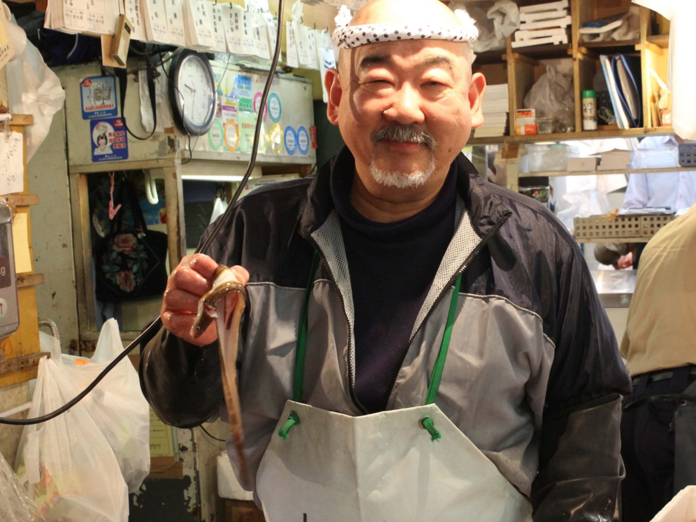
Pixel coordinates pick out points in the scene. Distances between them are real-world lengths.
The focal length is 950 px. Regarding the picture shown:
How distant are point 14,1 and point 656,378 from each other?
9.47 feet

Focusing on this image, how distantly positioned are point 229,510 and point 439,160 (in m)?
2.74

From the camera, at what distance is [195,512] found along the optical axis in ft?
13.1

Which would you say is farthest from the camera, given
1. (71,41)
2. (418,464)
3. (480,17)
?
(480,17)

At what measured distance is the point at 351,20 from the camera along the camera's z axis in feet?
5.95

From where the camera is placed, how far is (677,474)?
301 cm

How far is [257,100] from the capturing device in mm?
4454

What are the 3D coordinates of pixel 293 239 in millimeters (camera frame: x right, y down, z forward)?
(-102, -40, 1768)

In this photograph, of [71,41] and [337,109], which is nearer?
[337,109]

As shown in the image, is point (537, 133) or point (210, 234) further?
point (537, 133)

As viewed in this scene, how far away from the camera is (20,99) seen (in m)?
3.21

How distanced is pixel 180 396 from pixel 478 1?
353 cm

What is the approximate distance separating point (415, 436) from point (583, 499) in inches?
12.8

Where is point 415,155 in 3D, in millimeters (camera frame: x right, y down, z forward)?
(117, -182, 1648)

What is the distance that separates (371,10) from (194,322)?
0.68 metres

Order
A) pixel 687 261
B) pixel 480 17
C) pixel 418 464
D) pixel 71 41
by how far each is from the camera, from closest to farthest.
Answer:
1. pixel 418 464
2. pixel 687 261
3. pixel 71 41
4. pixel 480 17

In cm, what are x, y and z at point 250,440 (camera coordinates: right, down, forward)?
(-18, 33, 177)

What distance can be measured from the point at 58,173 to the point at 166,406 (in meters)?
2.64

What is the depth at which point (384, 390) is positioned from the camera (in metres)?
1.65

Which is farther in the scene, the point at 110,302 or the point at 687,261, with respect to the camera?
the point at 110,302

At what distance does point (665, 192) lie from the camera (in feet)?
18.3

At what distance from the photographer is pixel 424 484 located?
5.38 feet

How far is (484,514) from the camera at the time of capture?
5.49 ft
